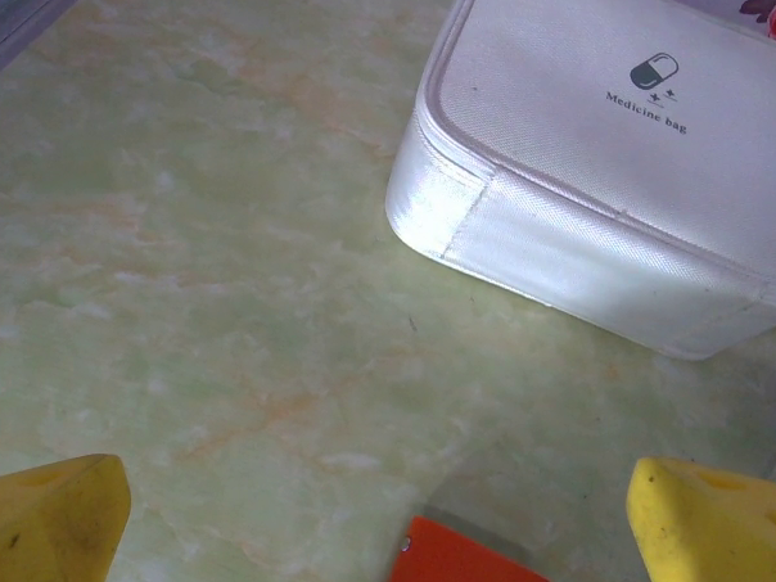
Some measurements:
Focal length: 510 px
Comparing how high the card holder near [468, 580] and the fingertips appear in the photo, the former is lower.
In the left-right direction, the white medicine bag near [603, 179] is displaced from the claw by 12 cm to the right.
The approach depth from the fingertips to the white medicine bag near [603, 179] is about 20 cm.
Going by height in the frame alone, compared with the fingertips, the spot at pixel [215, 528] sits lower.
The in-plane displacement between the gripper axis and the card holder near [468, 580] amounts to 4 cm to the right and 16 cm down.
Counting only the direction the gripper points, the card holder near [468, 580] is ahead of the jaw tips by 7 cm.
